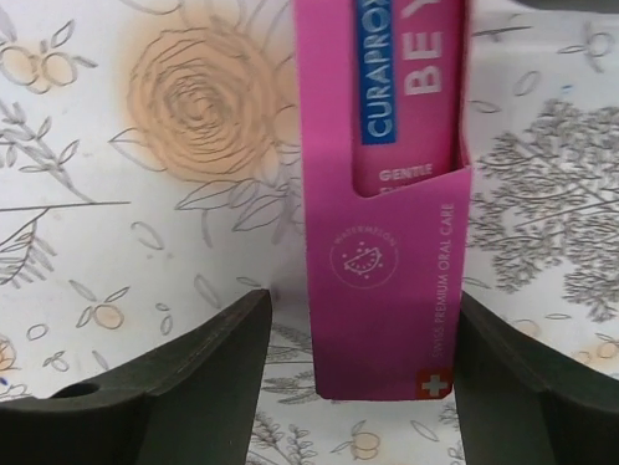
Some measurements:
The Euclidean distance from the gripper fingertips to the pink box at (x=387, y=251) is 1.7in.
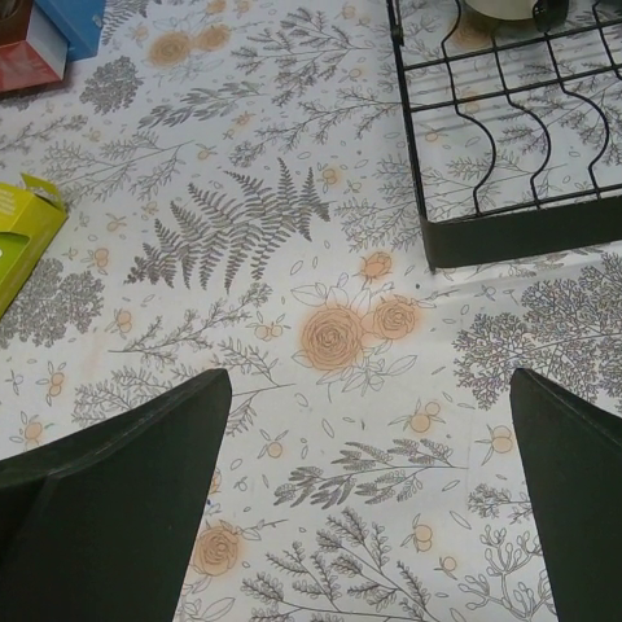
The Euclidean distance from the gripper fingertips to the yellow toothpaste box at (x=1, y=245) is 14.0in.
